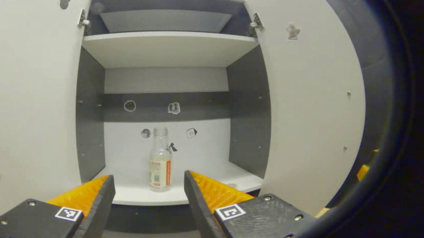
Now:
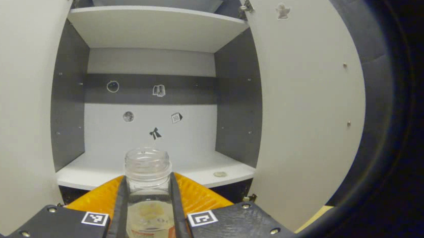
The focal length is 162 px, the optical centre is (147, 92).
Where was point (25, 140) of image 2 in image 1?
[55, 168]
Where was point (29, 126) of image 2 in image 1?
[58, 155]
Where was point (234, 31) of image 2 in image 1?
[244, 49]
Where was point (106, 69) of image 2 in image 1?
[122, 89]
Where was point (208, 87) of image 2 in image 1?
[221, 102]
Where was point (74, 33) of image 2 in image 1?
[89, 57]
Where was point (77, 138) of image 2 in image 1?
[97, 155]
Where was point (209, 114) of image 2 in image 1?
[223, 128]
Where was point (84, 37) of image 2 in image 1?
[99, 60]
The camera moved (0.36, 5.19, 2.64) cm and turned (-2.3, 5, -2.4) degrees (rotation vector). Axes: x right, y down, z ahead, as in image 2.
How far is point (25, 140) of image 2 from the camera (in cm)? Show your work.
Match in image 1: (55, 168)
Lens distortion: too large to triangulate
Depth ≈ 19.6 cm
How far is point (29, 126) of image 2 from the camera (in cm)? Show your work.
Match in image 1: (58, 155)
Lens distortion: too large to triangulate
Depth ≈ 21.4 cm
